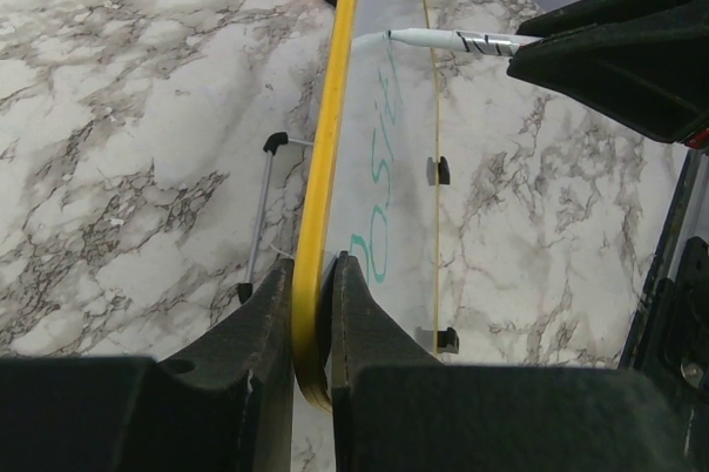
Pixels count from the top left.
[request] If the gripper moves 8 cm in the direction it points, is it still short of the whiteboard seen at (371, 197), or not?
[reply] no
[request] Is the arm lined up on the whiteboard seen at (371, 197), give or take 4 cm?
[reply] yes
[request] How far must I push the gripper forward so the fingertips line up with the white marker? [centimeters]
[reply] 12.9 cm
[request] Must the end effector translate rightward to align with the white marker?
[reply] yes
